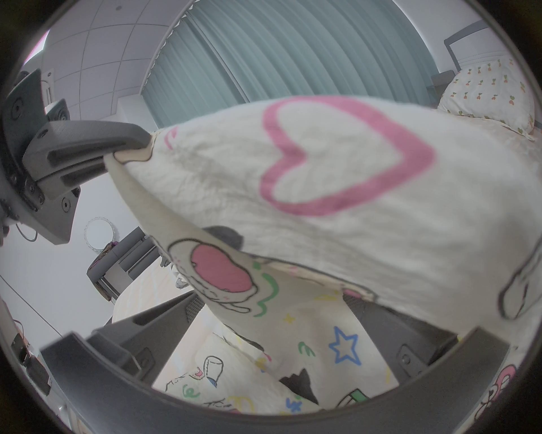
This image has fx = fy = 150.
<question>Where along the depth axis is the spot at (197, 89), counting from the camera (meters)? Roughly is fine. Leave out the unit.</question>
<answer>1.13</answer>
<question>Could you estimate how far the spot at (356, 92) is from the camera (meters)? Roughly is fine. Leave out the unit.</question>
<answer>0.80</answer>
